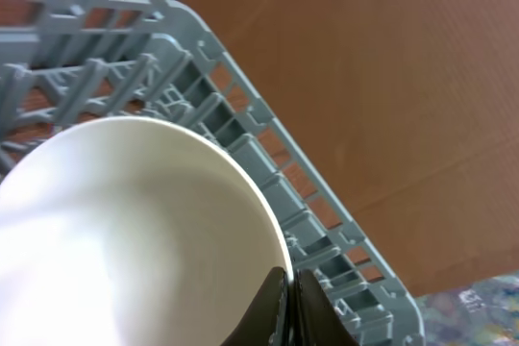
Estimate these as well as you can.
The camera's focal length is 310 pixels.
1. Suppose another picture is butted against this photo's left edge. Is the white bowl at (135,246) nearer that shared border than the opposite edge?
Yes
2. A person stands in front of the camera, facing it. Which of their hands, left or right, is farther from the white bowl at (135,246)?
Left
